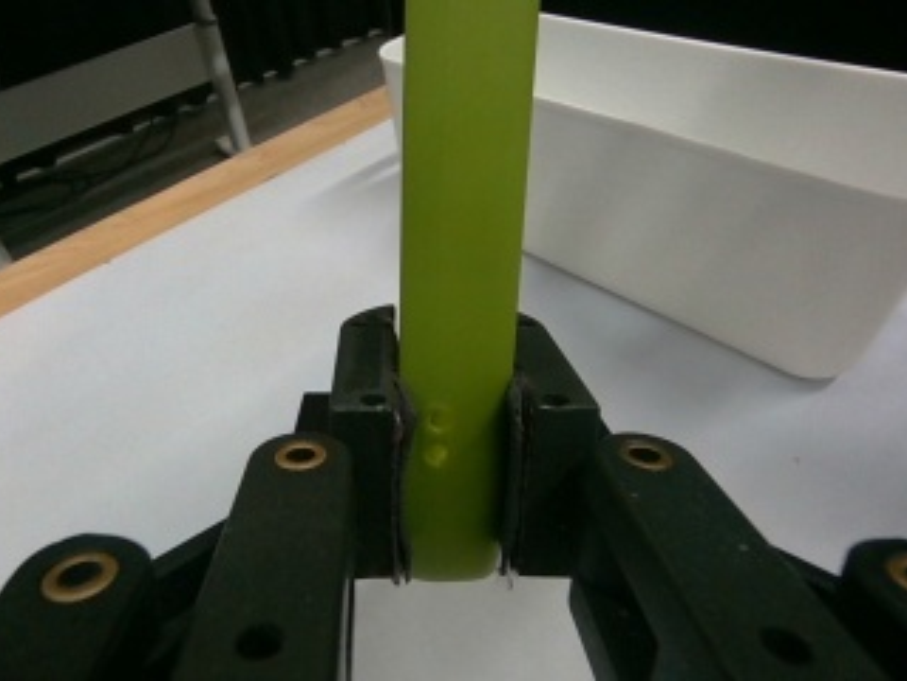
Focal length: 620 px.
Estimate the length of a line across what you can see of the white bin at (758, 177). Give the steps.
Physical span ~ 13.6 cm
Edges: (722, 340), (769, 54)
Span in pixels = sqrt((769 - 722)**2 + (340 - 54)**2) = 290 px
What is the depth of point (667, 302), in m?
0.288
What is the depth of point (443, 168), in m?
0.079
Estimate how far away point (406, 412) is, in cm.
8.5
